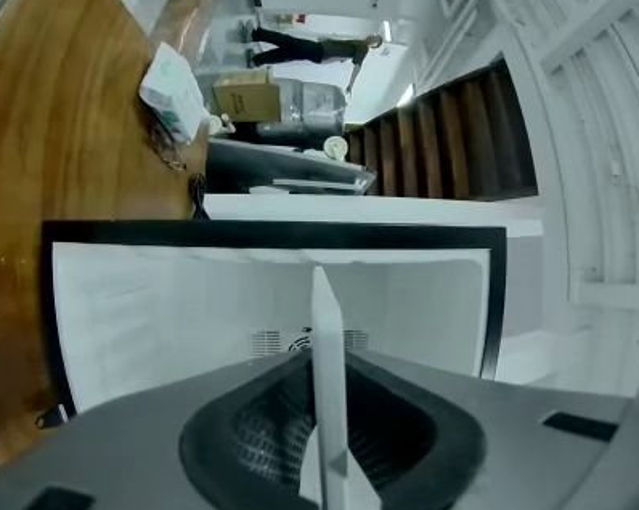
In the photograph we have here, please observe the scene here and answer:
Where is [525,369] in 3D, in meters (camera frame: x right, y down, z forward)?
(1.184, 0.690, 1.102)

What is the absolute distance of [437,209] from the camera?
1321 millimetres

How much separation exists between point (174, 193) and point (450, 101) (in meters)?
2.65

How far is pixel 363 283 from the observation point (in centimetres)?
41.0

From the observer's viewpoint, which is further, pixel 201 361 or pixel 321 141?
pixel 321 141

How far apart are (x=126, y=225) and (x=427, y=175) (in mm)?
2544

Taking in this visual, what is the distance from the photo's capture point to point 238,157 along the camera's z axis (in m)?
1.29

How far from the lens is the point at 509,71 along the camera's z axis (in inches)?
53.82

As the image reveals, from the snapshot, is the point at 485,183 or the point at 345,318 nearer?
the point at 345,318

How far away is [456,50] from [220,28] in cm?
245.1

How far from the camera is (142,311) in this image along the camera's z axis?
32.7 centimetres

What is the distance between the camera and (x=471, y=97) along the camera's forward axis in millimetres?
1821

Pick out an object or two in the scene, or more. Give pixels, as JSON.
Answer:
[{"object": "shelf", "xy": [326, 355]}]

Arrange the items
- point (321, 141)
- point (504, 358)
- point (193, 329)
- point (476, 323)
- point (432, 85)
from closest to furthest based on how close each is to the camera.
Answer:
point (476, 323), point (193, 329), point (504, 358), point (321, 141), point (432, 85)

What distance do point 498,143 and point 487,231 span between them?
2275mm

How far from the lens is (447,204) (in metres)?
1.32

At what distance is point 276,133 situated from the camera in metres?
2.09

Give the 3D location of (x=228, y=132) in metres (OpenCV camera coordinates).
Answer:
(-0.680, -0.908, 1.610)
